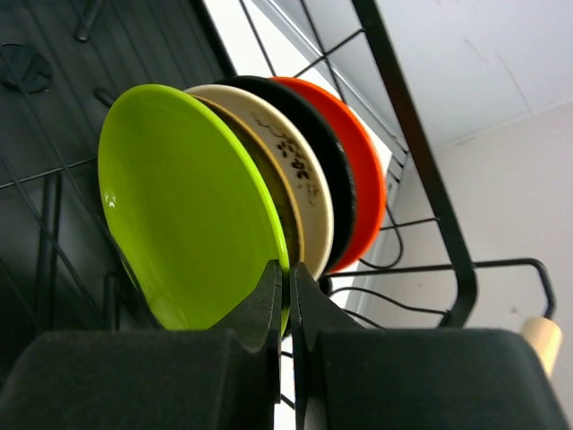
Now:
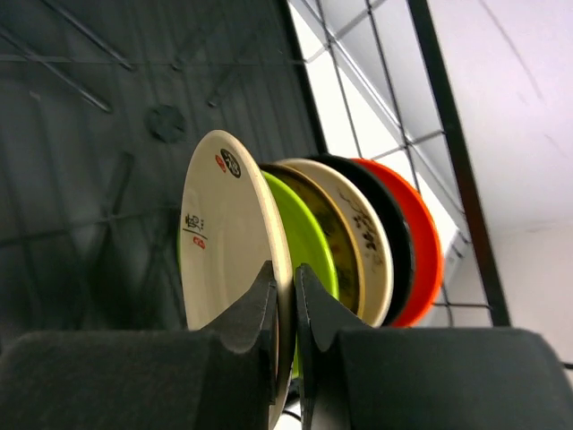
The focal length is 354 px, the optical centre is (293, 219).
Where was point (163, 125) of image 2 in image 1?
[16, 72]
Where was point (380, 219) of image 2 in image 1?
[308, 143]
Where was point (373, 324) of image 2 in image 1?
[321, 264]
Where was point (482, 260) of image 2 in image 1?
[423, 172]
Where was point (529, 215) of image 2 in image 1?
[456, 128]
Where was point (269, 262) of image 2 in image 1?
moved
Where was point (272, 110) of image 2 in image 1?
[163, 41]
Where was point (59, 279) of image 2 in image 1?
out of view
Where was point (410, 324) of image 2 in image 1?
[360, 256]
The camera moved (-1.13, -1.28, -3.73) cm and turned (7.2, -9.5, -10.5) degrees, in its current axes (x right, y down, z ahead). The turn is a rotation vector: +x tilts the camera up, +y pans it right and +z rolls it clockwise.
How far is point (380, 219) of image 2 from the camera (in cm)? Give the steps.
In image 1: (308, 143)
Lens distortion: small
Corrected for the turn = (308, 143) rotated by (-7.2, 9.5, 10.5) degrees = (376, 197)
Parallax in y = 197 − 219 = -22 px
Pixels from centre = 197 − 219 = -22 px
Depth = (focal length × move down − pixels from centre × move ahead) ÷ parallax = (354 × (-1.28) − (-22) × (-3.73)) ÷ (-22) = (-453.12 − 82.06) ÷ (-22) = -535.18 ÷ (-22) = 24.3 cm
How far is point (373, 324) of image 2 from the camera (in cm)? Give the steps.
In image 1: (321, 264)
Lens distortion: small
Corrected for the turn = (321, 264) rotated by (-7.2, 9.5, 10.5) degrees = (369, 322)
Parallax in x = 369 − 373 = -4 px, too small to triangulate
Depth by eye ≈ 23.3 cm
